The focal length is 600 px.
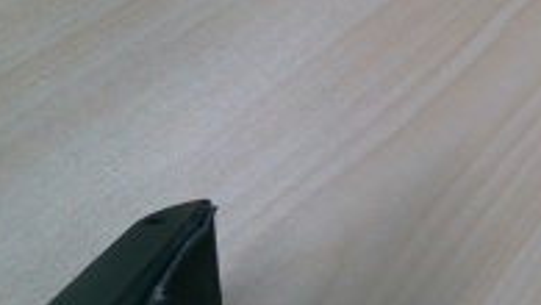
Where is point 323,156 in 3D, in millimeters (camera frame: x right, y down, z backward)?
(13, 1, -140)

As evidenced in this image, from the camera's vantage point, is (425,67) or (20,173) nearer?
(20,173)

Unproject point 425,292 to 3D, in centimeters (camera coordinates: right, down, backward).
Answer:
(3.5, 3.1, -12.9)

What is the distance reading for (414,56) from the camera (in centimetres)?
15.5

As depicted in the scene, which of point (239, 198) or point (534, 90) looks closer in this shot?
point (239, 198)

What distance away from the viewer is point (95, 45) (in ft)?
0.474

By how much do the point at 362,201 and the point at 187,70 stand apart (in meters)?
0.050

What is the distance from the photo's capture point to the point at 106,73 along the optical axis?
142 mm

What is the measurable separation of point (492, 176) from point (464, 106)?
0.020 m

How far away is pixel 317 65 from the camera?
15.0 cm

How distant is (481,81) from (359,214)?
53 millimetres

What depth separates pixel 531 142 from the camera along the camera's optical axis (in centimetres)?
14.9

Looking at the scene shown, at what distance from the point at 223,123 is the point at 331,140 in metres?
0.025

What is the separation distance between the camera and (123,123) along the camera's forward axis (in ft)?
0.451

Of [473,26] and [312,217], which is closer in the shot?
[312,217]

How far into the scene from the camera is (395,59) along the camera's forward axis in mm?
154

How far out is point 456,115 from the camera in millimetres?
150

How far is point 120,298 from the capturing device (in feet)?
0.227

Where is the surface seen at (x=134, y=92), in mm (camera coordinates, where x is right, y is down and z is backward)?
(-29, -13, -141)
